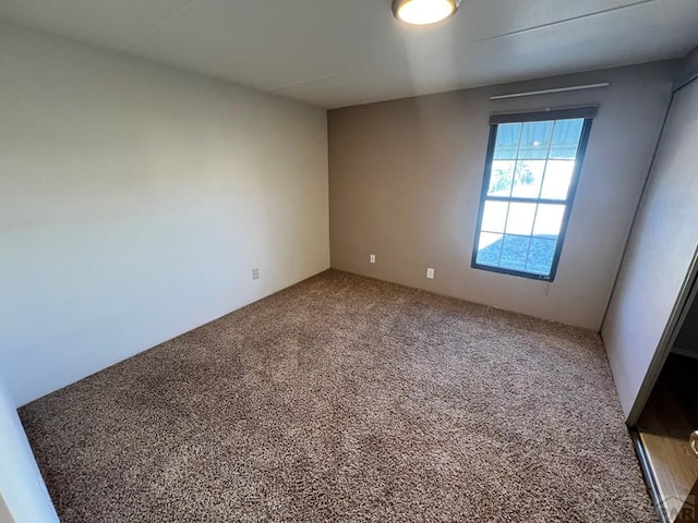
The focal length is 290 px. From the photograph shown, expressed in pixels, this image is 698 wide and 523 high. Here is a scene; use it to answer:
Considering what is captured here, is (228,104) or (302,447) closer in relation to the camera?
(302,447)

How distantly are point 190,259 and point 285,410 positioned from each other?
5.37ft

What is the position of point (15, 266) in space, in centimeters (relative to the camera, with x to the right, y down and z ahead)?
(-203, 3, 179)

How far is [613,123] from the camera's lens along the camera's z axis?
231 centimetres

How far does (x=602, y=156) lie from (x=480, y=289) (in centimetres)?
157

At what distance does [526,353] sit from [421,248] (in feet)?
5.07

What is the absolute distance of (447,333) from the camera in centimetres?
273

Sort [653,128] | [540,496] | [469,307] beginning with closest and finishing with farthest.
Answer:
[540,496], [653,128], [469,307]

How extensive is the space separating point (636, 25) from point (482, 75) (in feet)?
3.31

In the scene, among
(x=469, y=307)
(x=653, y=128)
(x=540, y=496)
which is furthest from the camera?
(x=469, y=307)

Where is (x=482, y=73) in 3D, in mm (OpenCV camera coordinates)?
(1093, -1540, 2406)

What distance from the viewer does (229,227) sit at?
2959 mm

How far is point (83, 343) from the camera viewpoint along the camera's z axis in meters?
2.15

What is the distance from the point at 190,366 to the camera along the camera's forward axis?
2301 mm

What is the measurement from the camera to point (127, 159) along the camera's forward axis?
7.09 feet

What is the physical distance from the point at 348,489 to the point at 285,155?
3.08 metres

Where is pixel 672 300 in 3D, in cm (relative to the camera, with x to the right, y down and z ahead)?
(172, 21, 156)

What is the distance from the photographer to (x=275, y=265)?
355 cm

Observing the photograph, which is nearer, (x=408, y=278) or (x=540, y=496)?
(x=540, y=496)

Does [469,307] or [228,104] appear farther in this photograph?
[469,307]

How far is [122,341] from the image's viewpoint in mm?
2352

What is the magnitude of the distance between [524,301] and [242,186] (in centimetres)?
312

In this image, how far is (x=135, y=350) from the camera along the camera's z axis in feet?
7.98
